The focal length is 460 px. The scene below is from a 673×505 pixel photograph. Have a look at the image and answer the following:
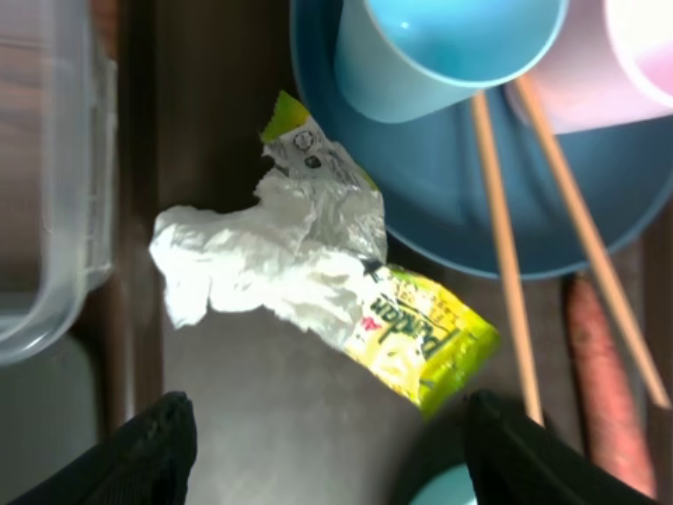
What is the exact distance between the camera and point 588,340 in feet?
0.815

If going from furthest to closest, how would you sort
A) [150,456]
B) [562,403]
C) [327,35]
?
[562,403] → [327,35] → [150,456]

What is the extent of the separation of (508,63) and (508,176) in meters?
0.095

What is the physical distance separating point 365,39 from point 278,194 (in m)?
0.063

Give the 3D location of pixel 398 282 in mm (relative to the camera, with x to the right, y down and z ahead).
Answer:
(27, 13, 204)

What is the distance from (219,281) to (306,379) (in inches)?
2.92

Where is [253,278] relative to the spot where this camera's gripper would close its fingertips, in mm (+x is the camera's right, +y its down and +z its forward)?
(-29, -24, 83)

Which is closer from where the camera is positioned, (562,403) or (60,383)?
(60,383)

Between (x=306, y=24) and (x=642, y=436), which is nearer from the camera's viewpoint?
(x=306, y=24)

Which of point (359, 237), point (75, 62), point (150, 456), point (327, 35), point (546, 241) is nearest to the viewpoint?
point (150, 456)

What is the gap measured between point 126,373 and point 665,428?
29.8 centimetres

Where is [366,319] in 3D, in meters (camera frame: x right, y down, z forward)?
(0.014, 0.031, 0.211)

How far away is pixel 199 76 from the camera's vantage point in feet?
0.701

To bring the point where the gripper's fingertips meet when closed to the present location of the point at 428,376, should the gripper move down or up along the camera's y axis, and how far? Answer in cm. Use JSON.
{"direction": "down", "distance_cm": 2.4}

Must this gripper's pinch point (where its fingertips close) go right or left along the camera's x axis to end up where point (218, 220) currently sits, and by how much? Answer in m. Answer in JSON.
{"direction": "left", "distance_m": 0.045}

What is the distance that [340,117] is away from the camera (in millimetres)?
218

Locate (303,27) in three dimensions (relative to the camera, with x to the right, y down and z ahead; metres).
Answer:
(-0.014, -0.091, 0.184)

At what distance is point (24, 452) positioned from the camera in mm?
196

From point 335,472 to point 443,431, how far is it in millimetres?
61

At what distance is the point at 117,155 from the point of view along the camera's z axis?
20.4 cm

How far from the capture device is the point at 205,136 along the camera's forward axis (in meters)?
0.214

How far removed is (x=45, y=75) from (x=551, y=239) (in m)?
0.250

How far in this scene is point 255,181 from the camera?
22.0cm

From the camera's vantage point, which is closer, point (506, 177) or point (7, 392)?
point (7, 392)

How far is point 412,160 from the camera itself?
23.5cm

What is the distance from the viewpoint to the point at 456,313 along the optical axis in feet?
0.668

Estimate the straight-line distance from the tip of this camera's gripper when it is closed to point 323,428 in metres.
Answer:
0.144
